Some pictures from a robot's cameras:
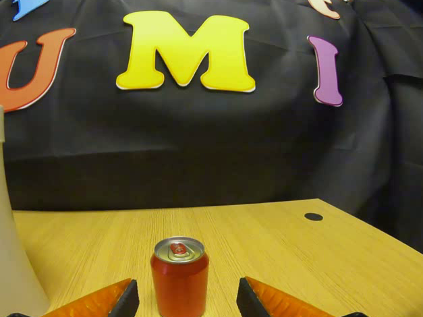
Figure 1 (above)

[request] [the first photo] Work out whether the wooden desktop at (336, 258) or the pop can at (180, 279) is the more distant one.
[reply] wooden desktop
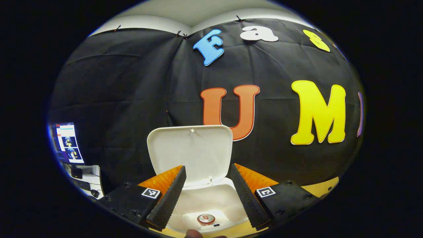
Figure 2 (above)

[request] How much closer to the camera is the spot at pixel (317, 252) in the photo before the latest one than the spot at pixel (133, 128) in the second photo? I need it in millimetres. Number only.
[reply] 210
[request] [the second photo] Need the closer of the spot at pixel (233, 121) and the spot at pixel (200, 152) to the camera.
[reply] spot at pixel (200, 152)
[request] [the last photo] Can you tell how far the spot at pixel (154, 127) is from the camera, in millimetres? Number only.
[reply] 657
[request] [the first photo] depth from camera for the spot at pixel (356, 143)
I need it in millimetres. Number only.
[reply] 705
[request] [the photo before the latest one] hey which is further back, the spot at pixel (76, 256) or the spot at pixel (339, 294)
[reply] spot at pixel (76, 256)
